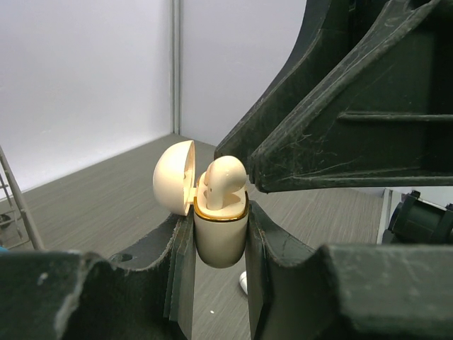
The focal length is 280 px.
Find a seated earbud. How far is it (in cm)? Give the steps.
Location: (225, 177)
Edges: (206, 195), (240, 162)
Span in the image = √((240 − 206)² + (195 − 162)²) = 47 px
Actual span ≈ 1.9 cm
Depth = focal length × actual span ÷ span in the image = 280 × 1.9 ÷ 47 = 11.3 cm
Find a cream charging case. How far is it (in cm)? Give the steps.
Location: (221, 229)
Edges: (167, 148), (243, 250)
Span in the image = √((243 − 167)² + (250 − 148)²) = 127 px
Actual span ≈ 5.1 cm
Depth = focal length × actual span ÷ span in the image = 280 × 5.1 ÷ 127 = 11.2 cm
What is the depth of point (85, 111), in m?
0.722
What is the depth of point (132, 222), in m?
0.551
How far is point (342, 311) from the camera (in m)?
0.032
